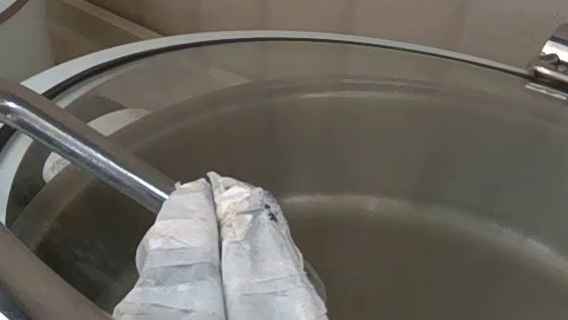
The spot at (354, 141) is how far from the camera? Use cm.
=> Somewhere near 33.2 cm.
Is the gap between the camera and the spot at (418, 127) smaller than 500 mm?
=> Yes.
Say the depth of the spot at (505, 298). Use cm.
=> 31.0 cm, roughly.
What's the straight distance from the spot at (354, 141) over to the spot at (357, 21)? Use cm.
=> 14.4 cm
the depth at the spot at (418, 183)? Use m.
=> Depth: 0.337 m.
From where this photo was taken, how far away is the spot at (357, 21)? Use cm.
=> Somewhere near 45.0 cm.
